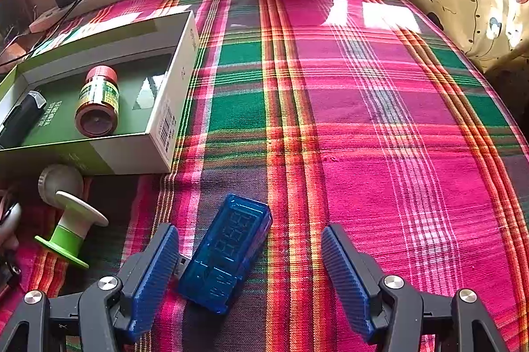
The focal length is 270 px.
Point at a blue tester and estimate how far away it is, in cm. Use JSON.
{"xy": [226, 255], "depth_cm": 11.2}
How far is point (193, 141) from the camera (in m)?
0.169
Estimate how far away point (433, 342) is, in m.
0.084
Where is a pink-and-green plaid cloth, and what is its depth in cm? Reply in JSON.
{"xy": [329, 104], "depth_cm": 17.7}
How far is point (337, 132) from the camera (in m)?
0.162
